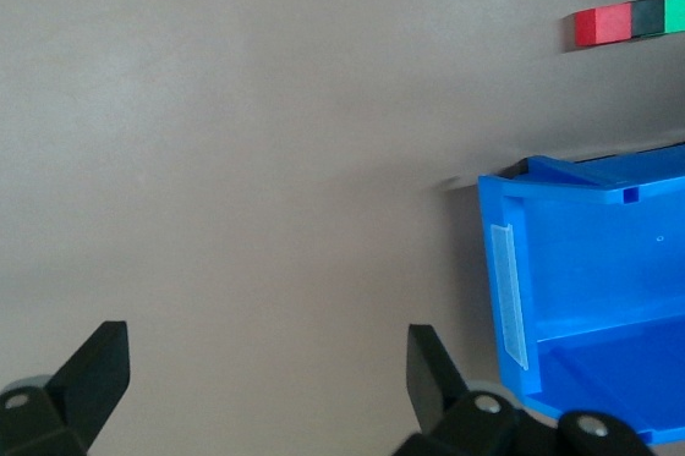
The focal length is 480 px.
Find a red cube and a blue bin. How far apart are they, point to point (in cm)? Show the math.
Red cube: at (602, 23), depth ≈ 46.7 cm
Blue bin: at (585, 236), depth ≈ 53.6 cm
Gap in the image plane ≈ 22.2 cm
Depth gap = 53.6 − 46.7 = 6.9 cm
Distance = √(gap in the image plane² + depth gap²) = √(22.2² + 6.9²) = 23.2 cm
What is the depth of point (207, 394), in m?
0.564
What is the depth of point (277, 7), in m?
0.489
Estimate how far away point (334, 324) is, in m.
0.549
